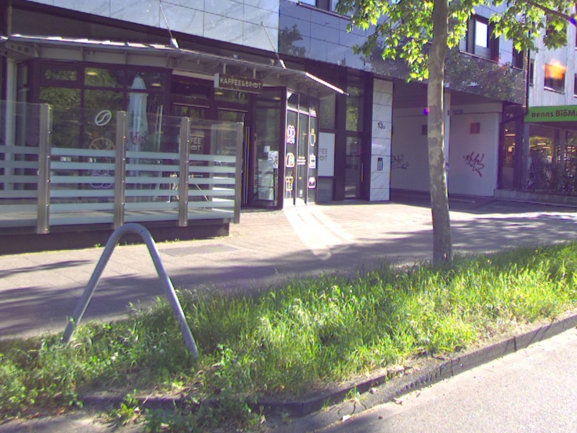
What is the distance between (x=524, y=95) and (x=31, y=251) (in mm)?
22412

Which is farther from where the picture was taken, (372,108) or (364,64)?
(372,108)

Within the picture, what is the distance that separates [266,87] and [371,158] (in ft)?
21.0

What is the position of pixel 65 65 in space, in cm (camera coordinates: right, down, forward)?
(-458, -300, 1221)

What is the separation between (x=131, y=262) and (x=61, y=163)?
2.00m

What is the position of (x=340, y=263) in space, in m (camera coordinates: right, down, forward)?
(0.74, 0.64, 8.47)

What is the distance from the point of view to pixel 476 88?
2260cm

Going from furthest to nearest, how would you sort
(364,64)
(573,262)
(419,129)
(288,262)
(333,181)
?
(419,129), (333,181), (364,64), (288,262), (573,262)

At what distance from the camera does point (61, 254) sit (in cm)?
838

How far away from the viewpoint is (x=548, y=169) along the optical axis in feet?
81.0

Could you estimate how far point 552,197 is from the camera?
24547 mm

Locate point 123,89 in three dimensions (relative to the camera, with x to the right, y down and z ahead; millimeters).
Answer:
(-3497, -2605, 12544)

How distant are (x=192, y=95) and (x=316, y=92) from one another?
4.37m

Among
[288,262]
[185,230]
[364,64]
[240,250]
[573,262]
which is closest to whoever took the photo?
[573,262]

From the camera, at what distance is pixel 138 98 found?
41.8 ft

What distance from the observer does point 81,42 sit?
11723 millimetres

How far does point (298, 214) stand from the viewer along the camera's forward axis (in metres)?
14.6

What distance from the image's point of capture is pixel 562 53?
107ft

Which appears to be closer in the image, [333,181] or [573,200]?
[333,181]

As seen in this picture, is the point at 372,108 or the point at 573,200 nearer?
the point at 372,108

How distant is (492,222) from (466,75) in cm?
923

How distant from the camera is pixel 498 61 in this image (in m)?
23.6

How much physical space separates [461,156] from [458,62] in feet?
22.8
